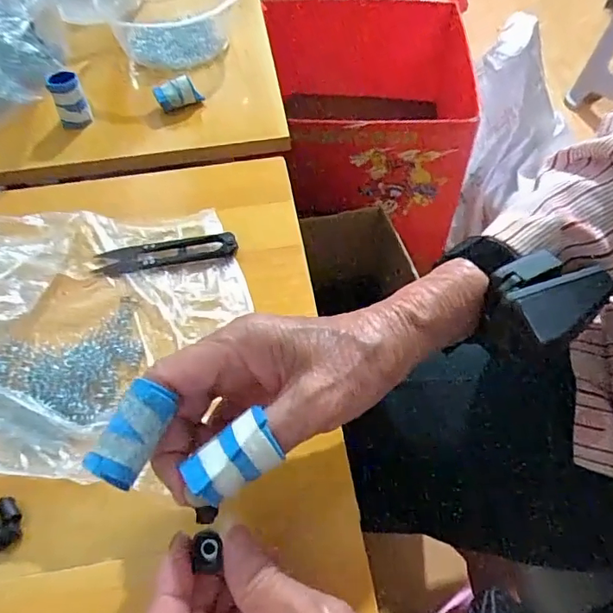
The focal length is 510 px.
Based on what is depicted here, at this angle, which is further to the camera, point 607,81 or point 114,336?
point 607,81

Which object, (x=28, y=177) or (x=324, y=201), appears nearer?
(x=28, y=177)

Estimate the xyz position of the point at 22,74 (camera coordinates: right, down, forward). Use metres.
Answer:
(-0.265, -0.217, 0.481)

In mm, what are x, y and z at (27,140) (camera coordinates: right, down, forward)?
(-274, -163, 505)

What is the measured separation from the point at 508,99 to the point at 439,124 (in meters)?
0.228

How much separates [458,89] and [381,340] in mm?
1019

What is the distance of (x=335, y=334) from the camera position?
0.227 m

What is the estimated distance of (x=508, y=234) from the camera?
0.268m

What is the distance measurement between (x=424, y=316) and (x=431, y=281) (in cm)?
2.2

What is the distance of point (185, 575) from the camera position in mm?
206

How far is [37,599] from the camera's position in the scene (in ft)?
0.823

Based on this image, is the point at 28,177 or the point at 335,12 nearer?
the point at 28,177

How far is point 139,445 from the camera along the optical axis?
0.665ft

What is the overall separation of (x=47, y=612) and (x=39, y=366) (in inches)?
5.34

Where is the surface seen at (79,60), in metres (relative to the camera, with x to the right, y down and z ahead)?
(-0.235, -0.254, 0.533)

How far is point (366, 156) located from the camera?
749mm

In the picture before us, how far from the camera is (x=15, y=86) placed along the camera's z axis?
469 mm

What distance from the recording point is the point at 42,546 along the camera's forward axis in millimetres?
265

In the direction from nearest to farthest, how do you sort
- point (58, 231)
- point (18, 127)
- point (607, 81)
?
point (58, 231) < point (18, 127) < point (607, 81)

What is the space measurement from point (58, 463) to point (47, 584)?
58 millimetres

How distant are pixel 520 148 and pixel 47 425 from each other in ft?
2.903

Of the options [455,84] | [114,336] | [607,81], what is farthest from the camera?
[607,81]

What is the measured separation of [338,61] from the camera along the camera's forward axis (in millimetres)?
1026
